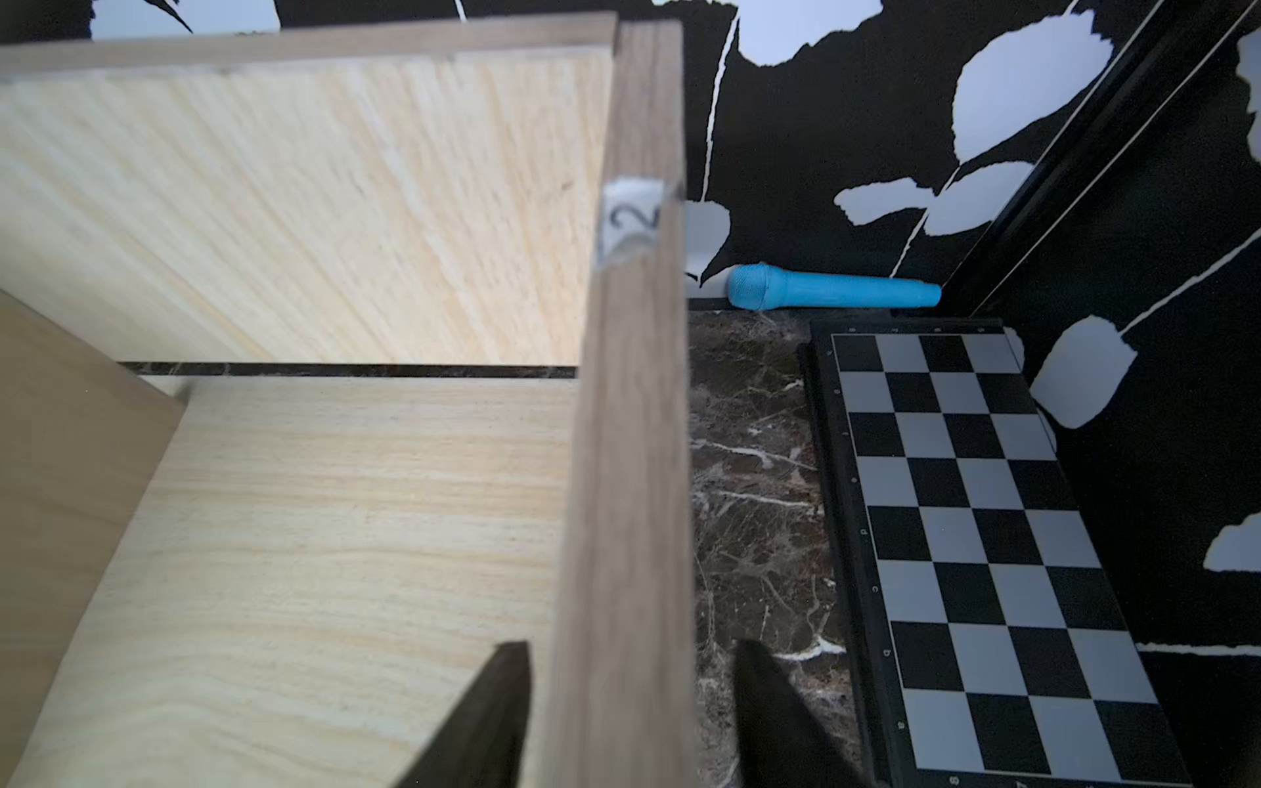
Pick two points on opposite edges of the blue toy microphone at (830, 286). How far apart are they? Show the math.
Actual span: about 23.5 cm
Opposite edges: (728, 286), (939, 286)
Span in the image = 939 - 728 = 211 px
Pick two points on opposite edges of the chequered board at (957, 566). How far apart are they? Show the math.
Actual span: about 18.5 cm
Opposite edges: (859, 596), (1085, 529)
Span in the image = sqrt((1085 - 859)^2 + (596 - 529)^2) = 236 px
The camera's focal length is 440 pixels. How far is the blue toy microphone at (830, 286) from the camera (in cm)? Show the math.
Distance from the camera = focal length * actual span / span in the image = 440 * 23.5 / 211 = 49.0 cm
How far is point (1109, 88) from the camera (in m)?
0.320
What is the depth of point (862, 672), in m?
0.320
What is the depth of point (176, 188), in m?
0.116
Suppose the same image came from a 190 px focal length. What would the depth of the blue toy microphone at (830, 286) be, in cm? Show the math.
Distance from the camera = focal length * actual span / span in the image = 190 * 23.5 / 211 = 21.2 cm
